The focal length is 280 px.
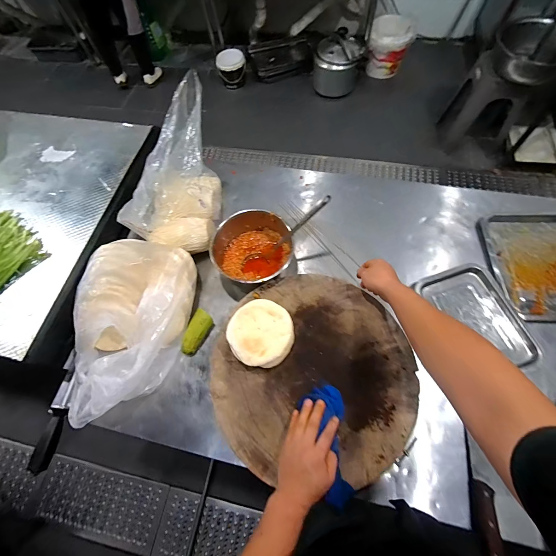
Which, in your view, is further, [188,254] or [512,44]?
[512,44]

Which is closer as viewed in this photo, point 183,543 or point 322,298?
point 322,298

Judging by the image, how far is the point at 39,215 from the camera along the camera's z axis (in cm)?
70.3

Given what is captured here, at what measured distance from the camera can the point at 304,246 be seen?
0.745 m

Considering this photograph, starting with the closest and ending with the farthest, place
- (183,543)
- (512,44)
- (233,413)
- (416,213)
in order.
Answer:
1. (233,413)
2. (416,213)
3. (183,543)
4. (512,44)

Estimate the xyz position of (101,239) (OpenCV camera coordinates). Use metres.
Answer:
(-0.443, -0.098, 0.698)

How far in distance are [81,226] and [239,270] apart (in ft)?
1.357

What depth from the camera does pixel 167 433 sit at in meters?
0.603

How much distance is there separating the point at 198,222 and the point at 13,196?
514 millimetres

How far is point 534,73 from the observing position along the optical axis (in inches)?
55.41

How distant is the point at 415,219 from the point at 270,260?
0.431m

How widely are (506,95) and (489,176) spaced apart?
437mm

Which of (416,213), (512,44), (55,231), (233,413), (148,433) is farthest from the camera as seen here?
(512,44)

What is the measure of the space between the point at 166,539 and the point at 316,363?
1205 millimetres

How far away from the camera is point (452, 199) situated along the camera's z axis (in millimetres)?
791

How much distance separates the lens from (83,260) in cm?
65.9

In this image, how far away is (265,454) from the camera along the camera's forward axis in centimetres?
50.7

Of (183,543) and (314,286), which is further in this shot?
(183,543)

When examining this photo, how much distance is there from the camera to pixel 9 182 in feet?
2.544

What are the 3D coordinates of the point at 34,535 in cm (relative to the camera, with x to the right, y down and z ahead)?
(-100.2, 106.0, 114.1)

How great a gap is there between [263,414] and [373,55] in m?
2.549

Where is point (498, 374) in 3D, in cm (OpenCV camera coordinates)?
(26.2, 11.5, 33.0)

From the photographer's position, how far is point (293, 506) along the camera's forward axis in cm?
42.9
